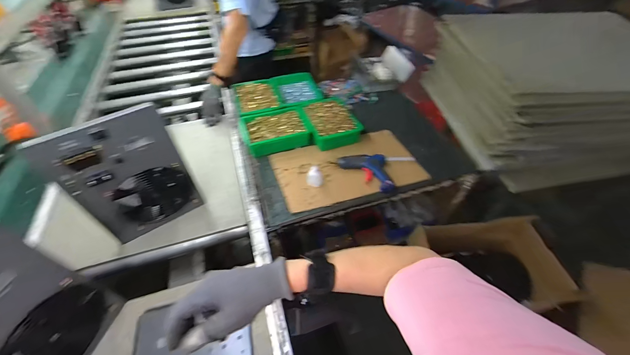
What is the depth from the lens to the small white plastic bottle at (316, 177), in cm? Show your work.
Opposite edges: (315, 165), (315, 187)
True size parallel to the image plane ≈ 7.3 cm
Size in the image = 187 − 165 = 22 px
Focal length ≈ 270 px
Distance = focal length × true size ÷ size in the image = 270 × 7.3 ÷ 22 = 89.6 cm
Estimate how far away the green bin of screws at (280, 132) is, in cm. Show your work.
Opposite edges: (243, 140), (307, 126)
True size parallel to the image plane ≈ 26.5 cm
Size in the image = √((307 − 243)² + (140 − 126)²) = 66 px
Distance = focal length × true size ÷ size in the image = 270 × 26.5 ÷ 66 = 108.4 cm
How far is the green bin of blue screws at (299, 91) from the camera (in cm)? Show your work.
Opposite edges: (269, 79), (324, 97)
True size parallel to the image plane ≈ 26.8 cm
Size in the image = √((324 − 269)² + (97 − 79)²) = 58 px
Distance = focal length × true size ÷ size in the image = 270 × 26.8 ÷ 58 = 124.8 cm
